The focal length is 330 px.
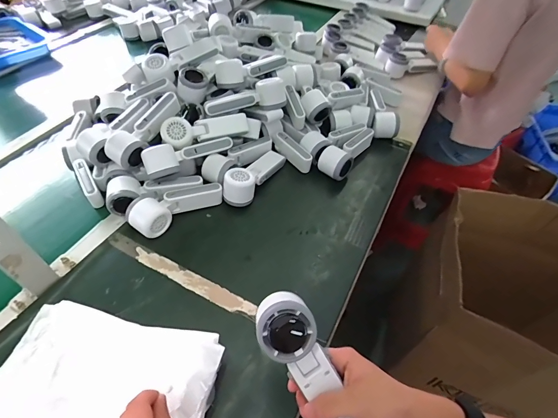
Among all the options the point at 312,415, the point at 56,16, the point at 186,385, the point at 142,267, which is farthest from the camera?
the point at 56,16

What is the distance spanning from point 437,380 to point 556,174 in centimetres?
116.4

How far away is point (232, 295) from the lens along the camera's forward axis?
524 millimetres

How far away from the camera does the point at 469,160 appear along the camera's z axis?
105.4 centimetres

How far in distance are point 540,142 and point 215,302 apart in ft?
5.971

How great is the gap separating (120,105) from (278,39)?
0.461 meters

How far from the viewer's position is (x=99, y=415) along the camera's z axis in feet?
1.196

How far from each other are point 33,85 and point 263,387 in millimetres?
1712

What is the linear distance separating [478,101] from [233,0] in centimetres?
91.6

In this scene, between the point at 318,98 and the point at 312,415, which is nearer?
the point at 312,415

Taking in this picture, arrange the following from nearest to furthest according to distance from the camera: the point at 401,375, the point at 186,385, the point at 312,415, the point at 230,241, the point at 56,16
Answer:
the point at 312,415
the point at 186,385
the point at 230,241
the point at 401,375
the point at 56,16

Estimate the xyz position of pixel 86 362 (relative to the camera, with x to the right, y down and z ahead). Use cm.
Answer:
(-23.2, 18.4, 40.2)

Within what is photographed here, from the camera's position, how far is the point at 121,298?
0.508 meters

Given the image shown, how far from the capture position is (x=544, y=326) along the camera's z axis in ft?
3.075

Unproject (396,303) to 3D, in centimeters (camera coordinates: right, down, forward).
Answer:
(42.4, 34.3, 120.8)

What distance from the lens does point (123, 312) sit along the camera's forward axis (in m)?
0.489

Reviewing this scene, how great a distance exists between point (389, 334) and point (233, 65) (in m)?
0.994

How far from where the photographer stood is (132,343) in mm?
429

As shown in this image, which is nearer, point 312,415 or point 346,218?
point 312,415

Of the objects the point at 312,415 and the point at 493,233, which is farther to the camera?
the point at 493,233

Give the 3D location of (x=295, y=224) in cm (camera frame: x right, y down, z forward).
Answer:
(3.3, 3.0, 64.2)

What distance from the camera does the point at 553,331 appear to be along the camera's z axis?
0.922 metres

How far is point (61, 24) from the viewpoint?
3.814ft
